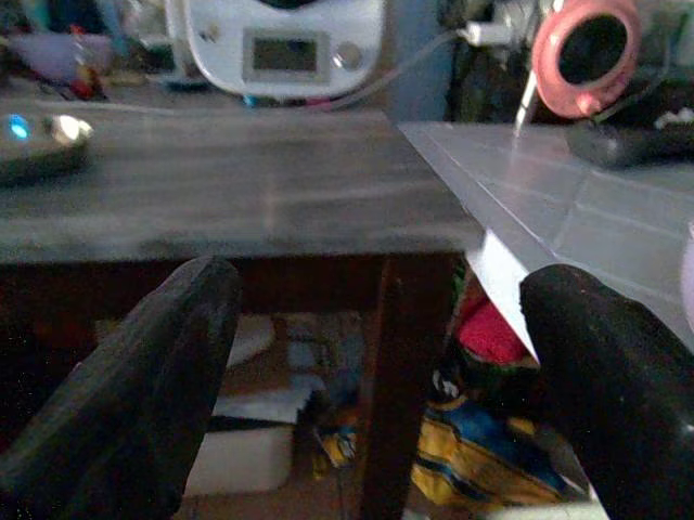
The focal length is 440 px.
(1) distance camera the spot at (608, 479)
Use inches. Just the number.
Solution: 2.8
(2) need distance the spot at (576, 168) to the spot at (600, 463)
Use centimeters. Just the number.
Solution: 44.7
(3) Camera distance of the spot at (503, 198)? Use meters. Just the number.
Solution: 0.378
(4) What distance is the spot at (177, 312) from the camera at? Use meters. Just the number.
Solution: 0.072
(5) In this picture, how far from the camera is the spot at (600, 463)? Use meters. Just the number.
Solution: 0.073
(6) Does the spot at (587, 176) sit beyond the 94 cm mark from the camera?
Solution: No
